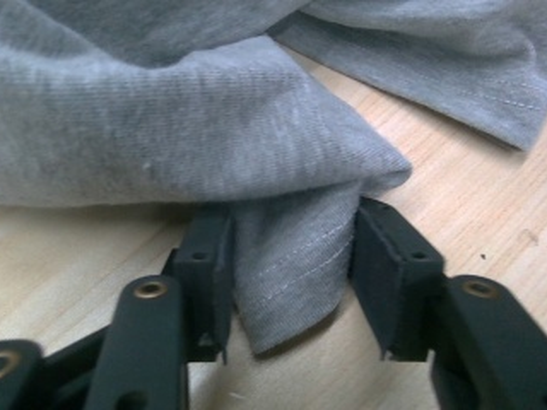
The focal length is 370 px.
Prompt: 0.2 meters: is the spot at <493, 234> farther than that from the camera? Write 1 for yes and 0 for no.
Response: 0

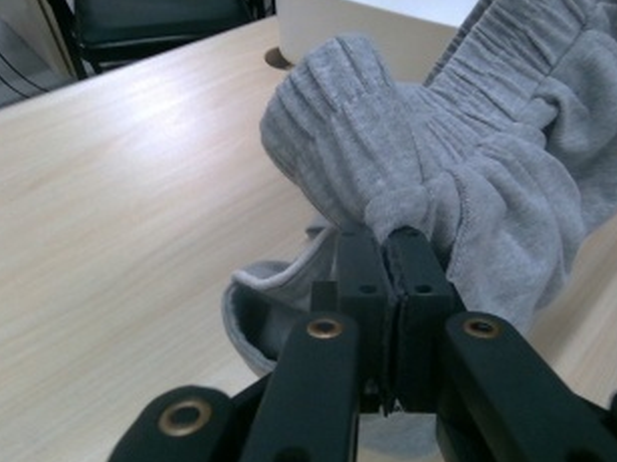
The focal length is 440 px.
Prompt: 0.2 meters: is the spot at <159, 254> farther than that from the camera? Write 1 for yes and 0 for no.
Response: 1

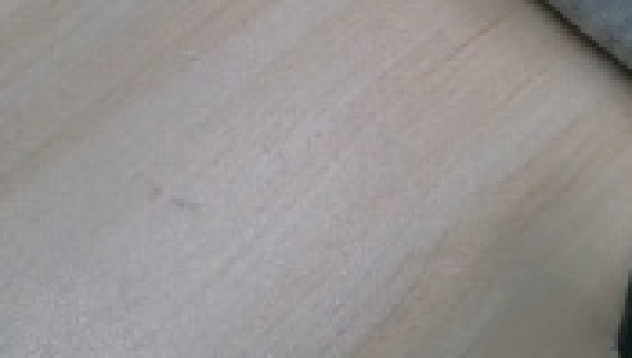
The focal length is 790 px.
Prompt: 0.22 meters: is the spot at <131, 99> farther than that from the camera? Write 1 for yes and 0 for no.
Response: 0

